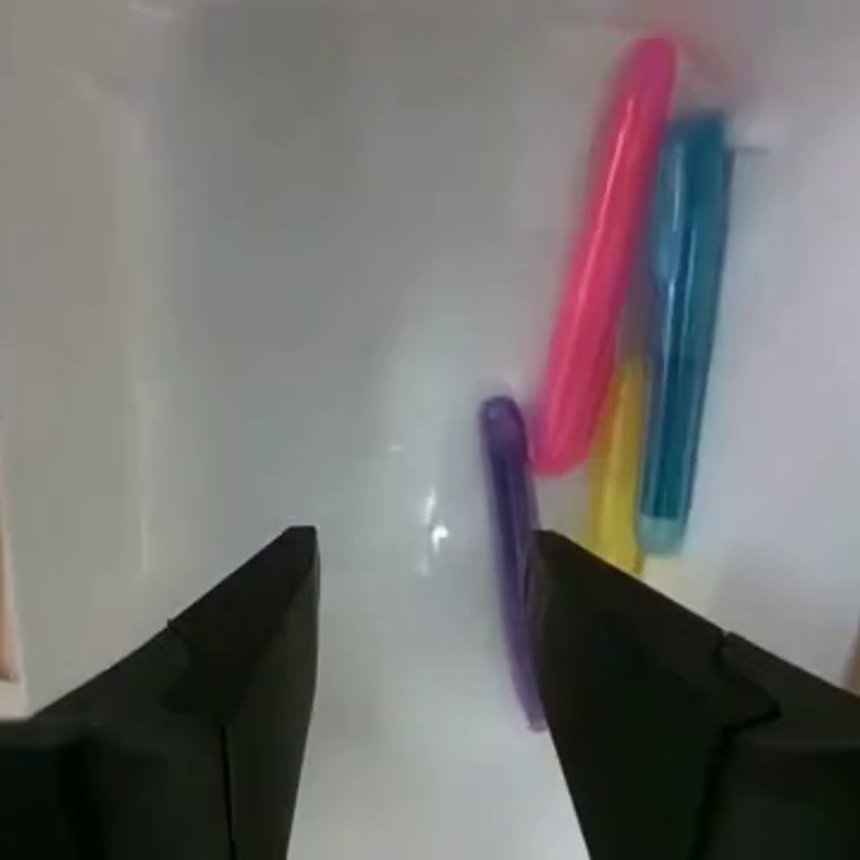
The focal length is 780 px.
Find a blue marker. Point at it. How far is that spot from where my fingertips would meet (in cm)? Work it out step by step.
Where the fingertips would meet: pixel (436, 571), depth ≈ 11.0 cm
Blue marker: pixel (689, 204), depth ≈ 15.4 cm
Ahead = object depth - fingertip depth = 15.4 - 11.0 = 4.4 cm
Right of the fingertips ≈ 5.5 cm
Down from the fingertips ≈ -6.5 cm
Distance = sqrt(ahead^2 + right^2 + down^2) = sqrt(4.4^2 + 5.5^2 + (-6.5)^2) = 9.6 cm
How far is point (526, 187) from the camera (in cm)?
15.9
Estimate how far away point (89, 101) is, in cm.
16.1
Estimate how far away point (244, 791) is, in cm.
6.3
